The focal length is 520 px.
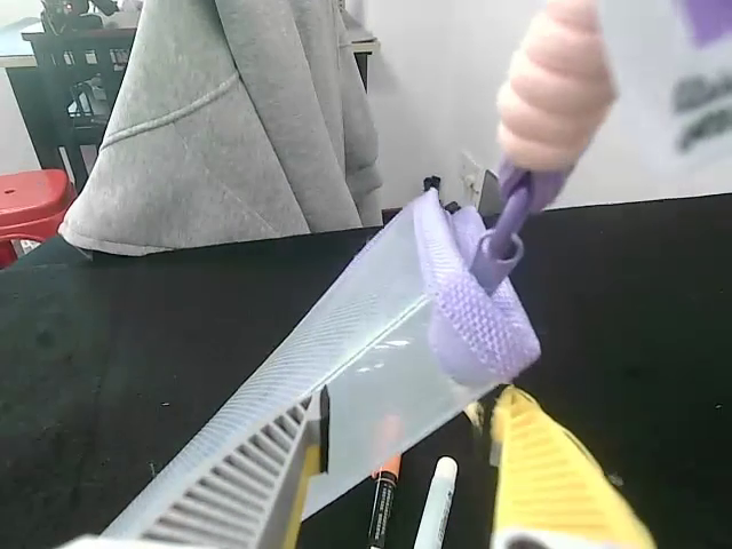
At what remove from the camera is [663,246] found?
45.6cm

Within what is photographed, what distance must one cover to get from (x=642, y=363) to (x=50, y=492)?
1.183 ft

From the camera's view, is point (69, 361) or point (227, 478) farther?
point (69, 361)

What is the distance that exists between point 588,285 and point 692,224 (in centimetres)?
15.7

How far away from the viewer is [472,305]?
112 mm

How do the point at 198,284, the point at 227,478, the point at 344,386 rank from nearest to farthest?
the point at 227,478 < the point at 344,386 < the point at 198,284

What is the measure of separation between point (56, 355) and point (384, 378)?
29.9cm

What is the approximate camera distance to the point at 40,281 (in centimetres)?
40.0

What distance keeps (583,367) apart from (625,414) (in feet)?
0.127

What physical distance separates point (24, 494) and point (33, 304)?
0.520 ft

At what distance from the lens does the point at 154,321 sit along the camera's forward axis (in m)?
0.366

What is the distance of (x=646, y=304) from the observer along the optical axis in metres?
0.396

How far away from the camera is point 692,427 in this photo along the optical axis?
1.017ft

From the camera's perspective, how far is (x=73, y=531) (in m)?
0.251

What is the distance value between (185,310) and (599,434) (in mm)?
282

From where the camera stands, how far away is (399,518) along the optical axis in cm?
26.0

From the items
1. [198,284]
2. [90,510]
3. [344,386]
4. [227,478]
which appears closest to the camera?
[227,478]

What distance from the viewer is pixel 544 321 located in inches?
14.84

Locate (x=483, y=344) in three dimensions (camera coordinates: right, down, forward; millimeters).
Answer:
(27, 16, 110)

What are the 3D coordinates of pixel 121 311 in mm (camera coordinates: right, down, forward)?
(-166, 31, 374)

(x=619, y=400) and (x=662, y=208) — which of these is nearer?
(x=619, y=400)

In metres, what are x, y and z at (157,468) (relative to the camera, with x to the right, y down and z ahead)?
(-0.105, 0.106, 0.279)

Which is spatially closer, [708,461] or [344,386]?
[344,386]
